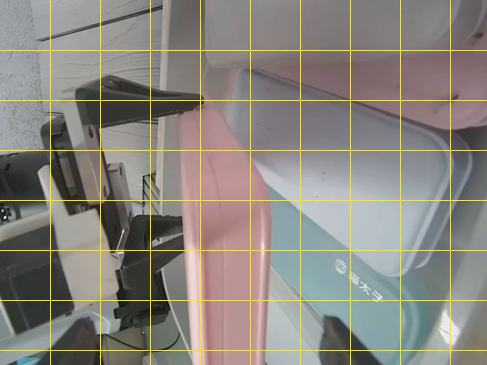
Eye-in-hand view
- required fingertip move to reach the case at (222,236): 0.2 inches to the right / 0.4 inches up / 0.9 inches forward
